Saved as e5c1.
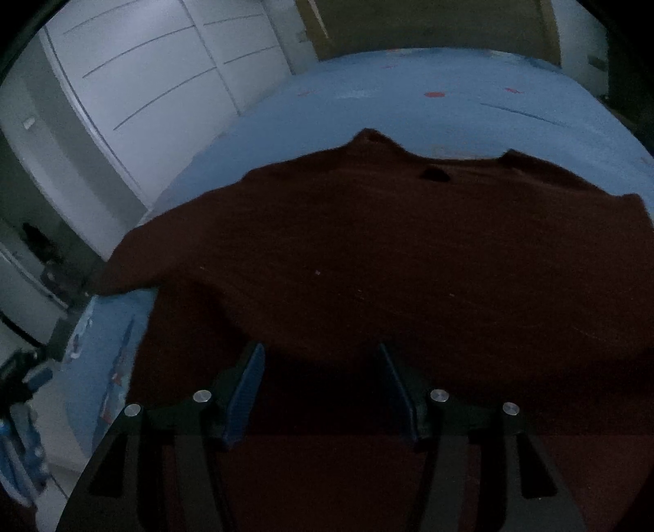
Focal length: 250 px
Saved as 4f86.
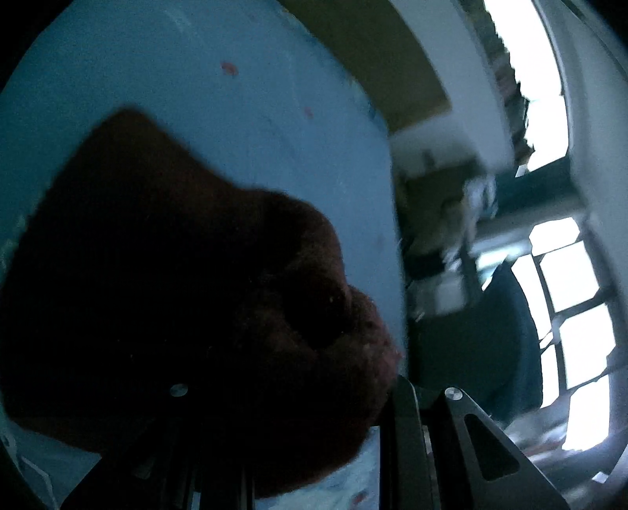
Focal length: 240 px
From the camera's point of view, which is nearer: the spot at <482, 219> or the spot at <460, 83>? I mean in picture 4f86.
The spot at <460, 83>.
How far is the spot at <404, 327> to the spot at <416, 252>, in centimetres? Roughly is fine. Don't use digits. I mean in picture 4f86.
One hundred twenty-two centimetres.
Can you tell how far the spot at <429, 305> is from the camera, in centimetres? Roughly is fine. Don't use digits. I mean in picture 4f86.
One hundred seventy-four centimetres.
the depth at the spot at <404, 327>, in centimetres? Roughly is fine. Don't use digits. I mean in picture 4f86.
Sixty-seven centimetres.
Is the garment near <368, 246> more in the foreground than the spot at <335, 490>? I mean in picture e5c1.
No.
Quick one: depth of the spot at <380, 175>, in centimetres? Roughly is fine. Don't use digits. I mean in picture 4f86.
Eighty-five centimetres.
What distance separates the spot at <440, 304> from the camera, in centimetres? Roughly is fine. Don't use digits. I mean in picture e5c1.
Thirteen centimetres.
